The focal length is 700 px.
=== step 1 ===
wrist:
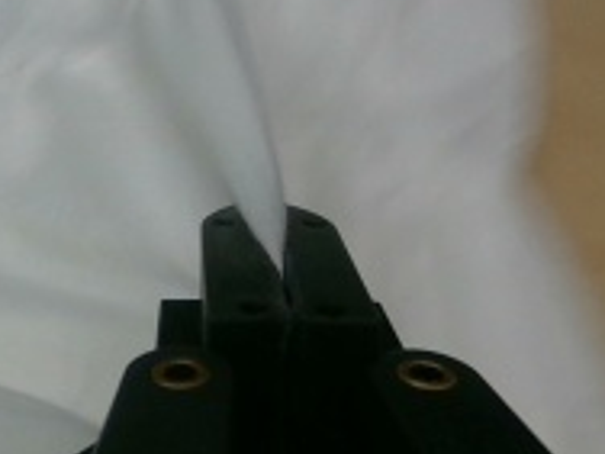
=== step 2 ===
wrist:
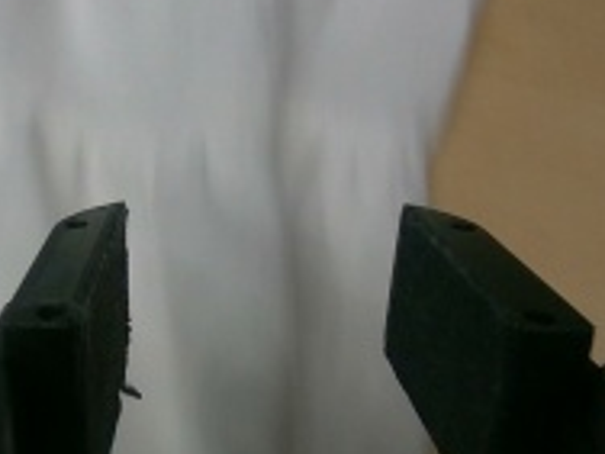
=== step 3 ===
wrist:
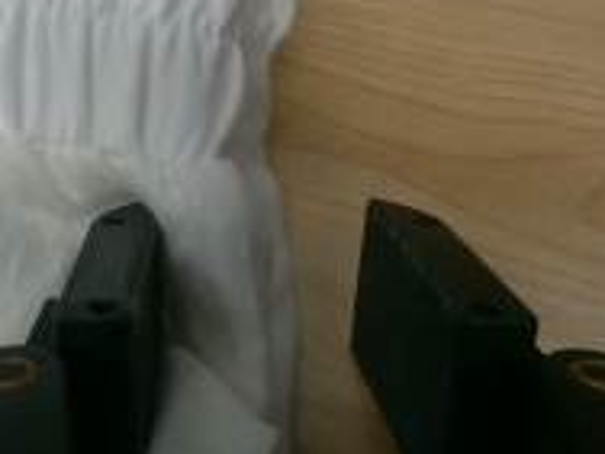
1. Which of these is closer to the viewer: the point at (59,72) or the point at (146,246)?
the point at (146,246)
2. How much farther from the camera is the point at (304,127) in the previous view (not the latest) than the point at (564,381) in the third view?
0.13 metres
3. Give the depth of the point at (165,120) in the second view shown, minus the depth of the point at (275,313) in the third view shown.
0.11 metres
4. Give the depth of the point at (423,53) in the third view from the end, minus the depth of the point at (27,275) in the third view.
0.22 metres
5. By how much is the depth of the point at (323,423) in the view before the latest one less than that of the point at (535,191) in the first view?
0.11 metres
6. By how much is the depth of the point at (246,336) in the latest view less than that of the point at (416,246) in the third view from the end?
0.16 metres
